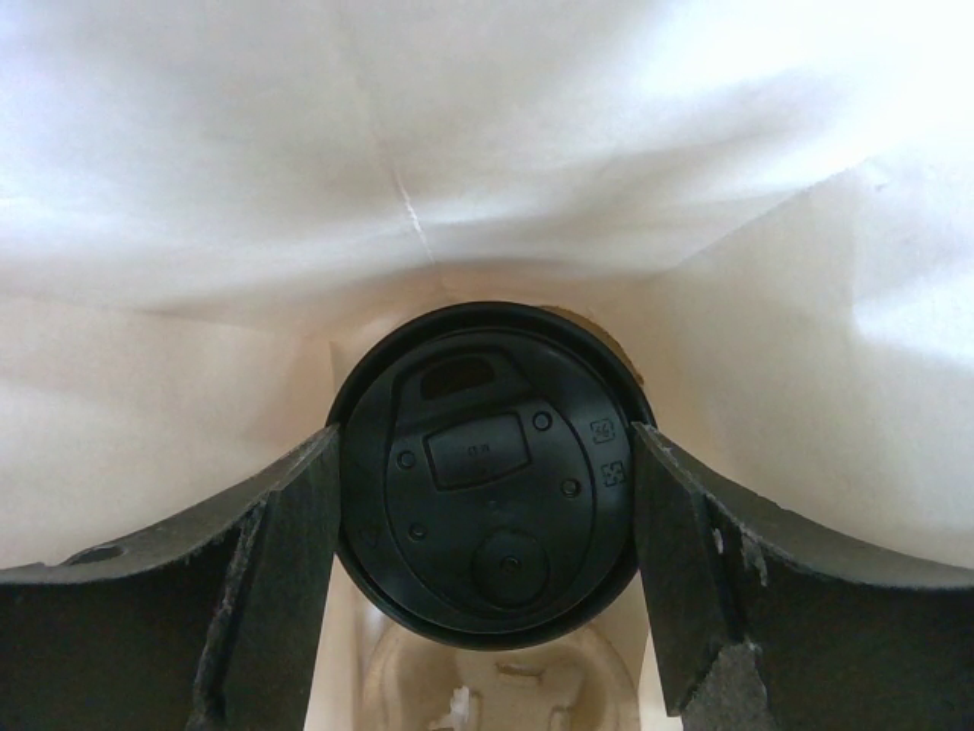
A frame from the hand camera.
Estimate the straight-line distance from the gripper tips to the takeout coffee at [487, 504]. [meters] I'd put it at 0.016 meters.
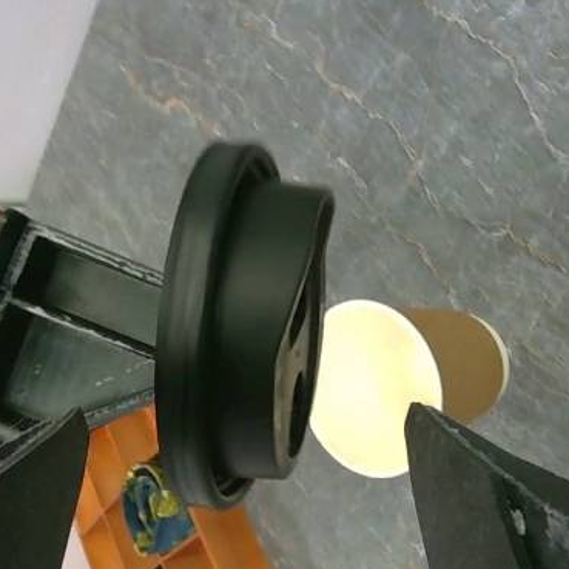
Estimate the straight-line distance from the gripper tips to the open tan paper cup at [367, 389]. [meters] I'd put it at 0.203 meters.
